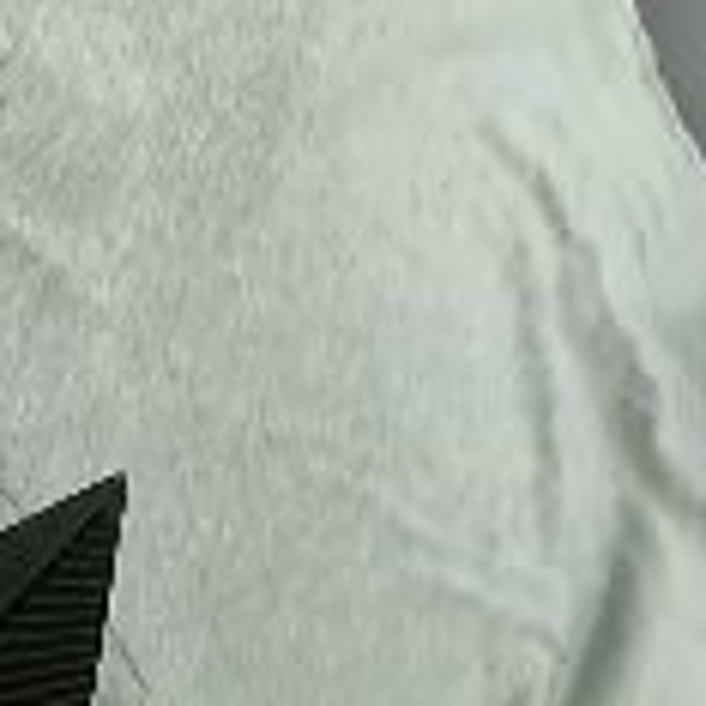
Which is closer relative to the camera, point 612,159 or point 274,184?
point 274,184

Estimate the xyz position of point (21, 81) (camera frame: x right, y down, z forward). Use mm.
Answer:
(-80, -66, 351)

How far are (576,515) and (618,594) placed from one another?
0.047m

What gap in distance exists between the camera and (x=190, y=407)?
0.388 metres

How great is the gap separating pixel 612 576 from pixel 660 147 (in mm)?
197

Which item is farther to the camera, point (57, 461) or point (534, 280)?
point (534, 280)

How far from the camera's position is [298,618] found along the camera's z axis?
42.0cm

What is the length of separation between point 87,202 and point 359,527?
0.140 m

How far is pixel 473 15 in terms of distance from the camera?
51.7 cm

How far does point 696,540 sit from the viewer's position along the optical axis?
25.32 inches

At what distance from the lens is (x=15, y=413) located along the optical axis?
341mm

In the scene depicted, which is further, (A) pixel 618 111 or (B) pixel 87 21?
(A) pixel 618 111

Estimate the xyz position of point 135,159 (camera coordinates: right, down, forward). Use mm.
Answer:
(-56, -50, 379)

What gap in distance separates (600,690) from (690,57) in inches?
11.97

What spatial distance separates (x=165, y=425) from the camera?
0.381 meters

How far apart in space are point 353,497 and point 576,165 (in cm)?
19.7

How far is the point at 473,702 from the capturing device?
49.5 centimetres

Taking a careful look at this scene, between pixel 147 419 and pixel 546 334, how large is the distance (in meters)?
0.206

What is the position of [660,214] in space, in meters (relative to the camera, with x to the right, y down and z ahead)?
(0.137, -0.062, 0.638)

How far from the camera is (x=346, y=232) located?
444mm

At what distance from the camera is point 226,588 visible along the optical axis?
39.6cm
